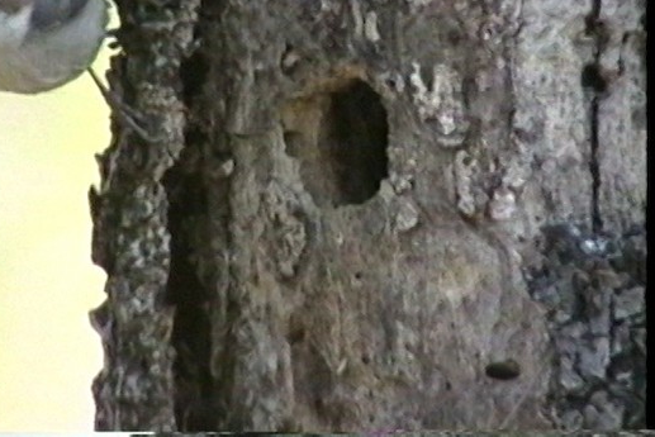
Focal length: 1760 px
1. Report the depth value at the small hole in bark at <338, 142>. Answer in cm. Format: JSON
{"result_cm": 48.9}
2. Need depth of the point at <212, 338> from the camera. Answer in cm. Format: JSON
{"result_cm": 49.6}
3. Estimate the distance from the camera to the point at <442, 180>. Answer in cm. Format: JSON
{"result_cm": 47.5}
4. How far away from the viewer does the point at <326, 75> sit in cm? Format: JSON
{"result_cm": 47.9}
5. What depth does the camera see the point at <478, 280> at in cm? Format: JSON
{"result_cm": 48.0}
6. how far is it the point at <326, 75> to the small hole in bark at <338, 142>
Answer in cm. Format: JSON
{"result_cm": 2.1}
